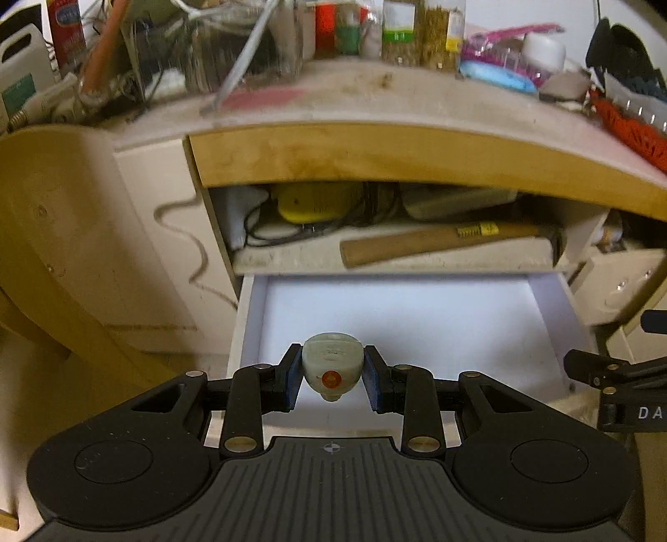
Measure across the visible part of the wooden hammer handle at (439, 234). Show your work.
Physical size ≈ 3.1 cm
Edges: (438, 224), (442, 251)
Apparent size = √((442 - 438)² + (251 - 224)²) = 27 px
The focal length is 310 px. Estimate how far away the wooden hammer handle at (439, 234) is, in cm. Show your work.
Depth = focal length · physical size / apparent size = 310 · 3.1 / 27 = 35.6 cm
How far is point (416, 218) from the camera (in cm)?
38.0
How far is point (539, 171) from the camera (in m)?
0.217
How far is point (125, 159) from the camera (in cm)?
19.8
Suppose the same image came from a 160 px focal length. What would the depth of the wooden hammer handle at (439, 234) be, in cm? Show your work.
Depth = focal length · physical size / apparent size = 160 · 3.1 / 27 = 18.4 cm
